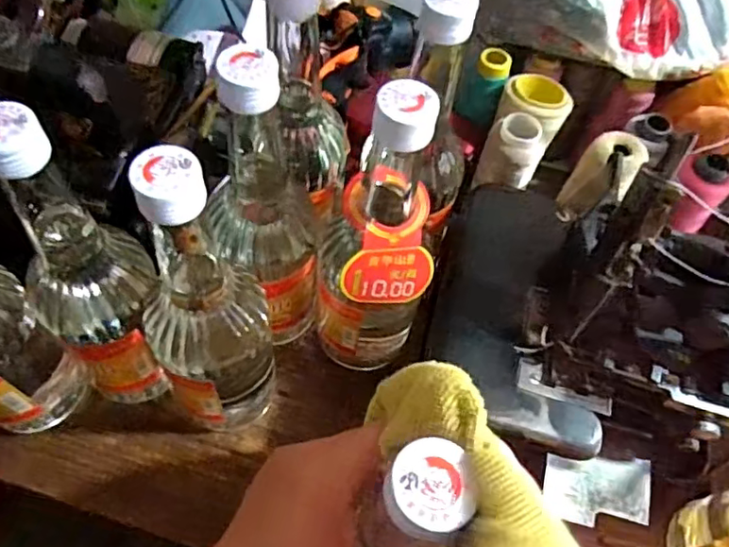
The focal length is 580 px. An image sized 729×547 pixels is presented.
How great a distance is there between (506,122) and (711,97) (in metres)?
0.168

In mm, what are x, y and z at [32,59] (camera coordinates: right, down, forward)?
(-188, -121, 325)

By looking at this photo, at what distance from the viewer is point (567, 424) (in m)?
0.340

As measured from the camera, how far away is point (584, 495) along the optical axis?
39.8cm

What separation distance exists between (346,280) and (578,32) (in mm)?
293

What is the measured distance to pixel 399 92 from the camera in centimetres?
27.4

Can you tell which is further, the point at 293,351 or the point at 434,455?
the point at 293,351

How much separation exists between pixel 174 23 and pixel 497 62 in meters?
0.330

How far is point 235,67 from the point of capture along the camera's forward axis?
10.76 inches

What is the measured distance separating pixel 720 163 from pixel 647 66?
0.095 metres

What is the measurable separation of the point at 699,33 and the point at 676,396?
298mm

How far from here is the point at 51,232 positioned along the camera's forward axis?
0.308 m

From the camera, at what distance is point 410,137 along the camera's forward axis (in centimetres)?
27.4

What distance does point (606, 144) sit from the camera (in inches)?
17.66

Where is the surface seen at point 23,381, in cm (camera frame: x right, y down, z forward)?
(-23.8, 7.5, 39.0)

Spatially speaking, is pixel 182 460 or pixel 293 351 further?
pixel 293 351

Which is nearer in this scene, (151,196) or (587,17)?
(151,196)

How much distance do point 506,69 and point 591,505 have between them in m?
0.340

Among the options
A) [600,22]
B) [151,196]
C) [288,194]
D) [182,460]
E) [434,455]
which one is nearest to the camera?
[434,455]

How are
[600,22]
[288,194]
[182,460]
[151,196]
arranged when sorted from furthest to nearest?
1. [600,22]
2. [182,460]
3. [288,194]
4. [151,196]

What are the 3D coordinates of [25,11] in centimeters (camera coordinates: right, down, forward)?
(-37.1, -28.4, 62.7)

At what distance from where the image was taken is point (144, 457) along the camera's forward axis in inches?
16.39

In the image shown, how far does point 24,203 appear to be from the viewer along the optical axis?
11.27 inches
